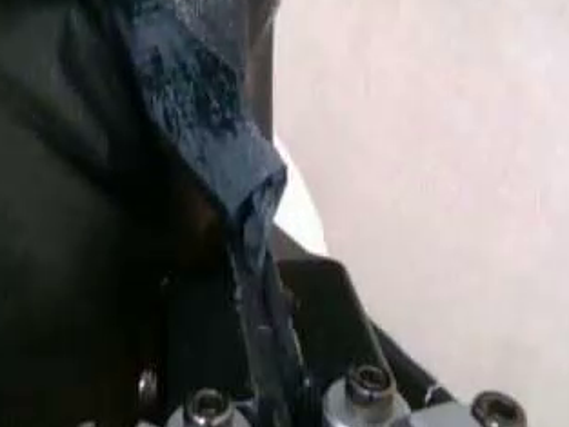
Pixel column 420, row 24 to pixel column 528, row 364, how far, in inches? A rough figure will do. Return JSON.
=> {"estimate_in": 8}
how far away is pixel column 528, row 364 from the camera in this shot
Measure in inches. A rough figure will do. Return JSON.
=> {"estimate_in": 19}
Work out how far pixel column 420, row 24 is from the camera's viewpoint. Measure in inches. A rough figure will do. Return JSON.
=> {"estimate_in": 17}
Which would the camera see as farther away: pixel column 402, row 88 or pixel column 551, row 104? Return JSON.
=> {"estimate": "pixel column 402, row 88"}
Give me the direct distance from pixel column 497, row 99 to pixel column 380, row 135. Measure in inches. A rough figure will do. Return JSON.
=> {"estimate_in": 4}
Give me the depth of pixel column 346, row 4. Measure in inches. A rough figure will do. Return JSON.
=> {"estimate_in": 18}
Is it pixel column 497, row 99 or pixel column 380, row 135 that's closer to the camera? Return JSON.
=> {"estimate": "pixel column 497, row 99"}
